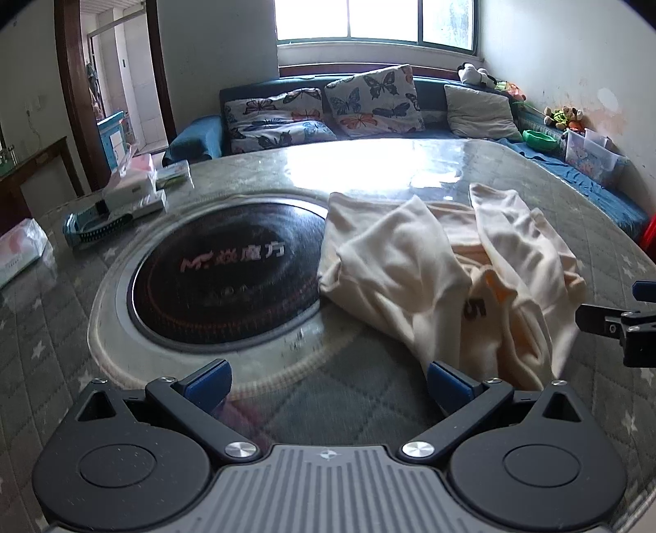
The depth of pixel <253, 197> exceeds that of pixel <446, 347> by 0.2 m.
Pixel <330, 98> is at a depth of 1.6 m.
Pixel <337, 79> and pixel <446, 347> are 2.0 m apart.
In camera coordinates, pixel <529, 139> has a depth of 1.6 m.
